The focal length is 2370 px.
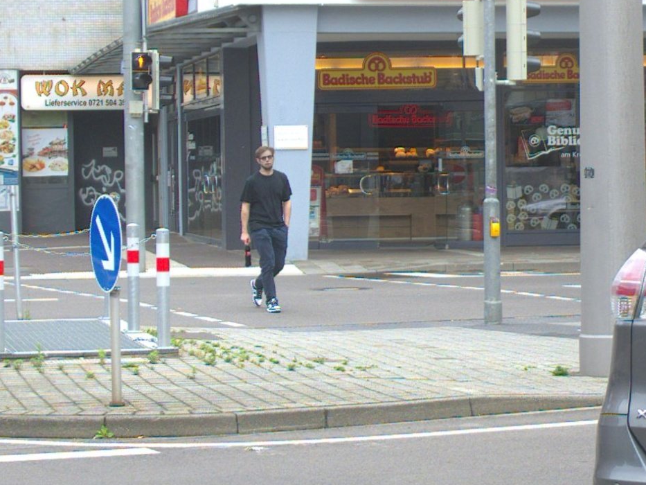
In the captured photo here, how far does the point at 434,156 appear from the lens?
45.7 m

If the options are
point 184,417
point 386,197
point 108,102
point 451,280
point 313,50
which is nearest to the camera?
point 184,417

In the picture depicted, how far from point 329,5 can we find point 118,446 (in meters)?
22.2

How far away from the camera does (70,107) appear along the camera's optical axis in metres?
48.8

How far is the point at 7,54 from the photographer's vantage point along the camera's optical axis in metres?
48.2

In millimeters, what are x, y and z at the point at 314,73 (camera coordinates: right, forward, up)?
(-121, 35030, 2473)

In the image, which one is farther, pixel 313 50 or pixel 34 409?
pixel 313 50

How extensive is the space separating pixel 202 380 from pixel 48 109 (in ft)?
108

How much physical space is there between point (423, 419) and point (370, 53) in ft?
92.2

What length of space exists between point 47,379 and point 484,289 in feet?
39.5

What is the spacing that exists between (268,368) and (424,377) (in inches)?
50.4

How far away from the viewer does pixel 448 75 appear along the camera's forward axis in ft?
127

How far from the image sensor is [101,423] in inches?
545

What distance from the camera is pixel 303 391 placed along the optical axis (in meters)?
15.4

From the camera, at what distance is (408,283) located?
98.4 feet

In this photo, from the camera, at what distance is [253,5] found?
34828mm

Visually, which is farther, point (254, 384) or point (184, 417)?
point (254, 384)

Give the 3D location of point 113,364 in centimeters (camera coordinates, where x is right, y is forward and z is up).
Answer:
(-157, 1776, -91)

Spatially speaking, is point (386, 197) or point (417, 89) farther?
point (386, 197)

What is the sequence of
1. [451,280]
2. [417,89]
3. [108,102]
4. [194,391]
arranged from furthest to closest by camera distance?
[108,102]
[417,89]
[451,280]
[194,391]

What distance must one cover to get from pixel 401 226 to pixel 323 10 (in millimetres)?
9269

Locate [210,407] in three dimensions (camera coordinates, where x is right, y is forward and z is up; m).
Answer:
(-0.69, 14.46, -0.99)

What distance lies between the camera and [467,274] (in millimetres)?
32357
